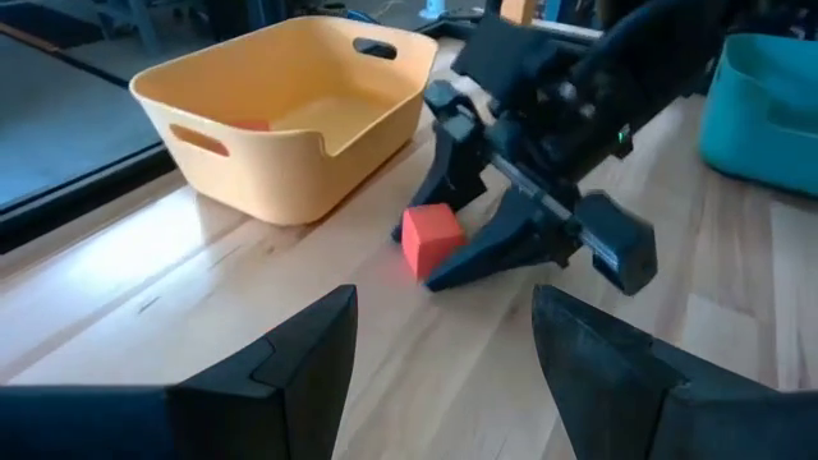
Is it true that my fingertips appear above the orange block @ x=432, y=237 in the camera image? no
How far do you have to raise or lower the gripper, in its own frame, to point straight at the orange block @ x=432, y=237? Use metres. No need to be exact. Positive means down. 0.03
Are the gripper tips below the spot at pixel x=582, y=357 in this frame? no
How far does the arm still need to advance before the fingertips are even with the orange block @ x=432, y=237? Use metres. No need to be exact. 0.12
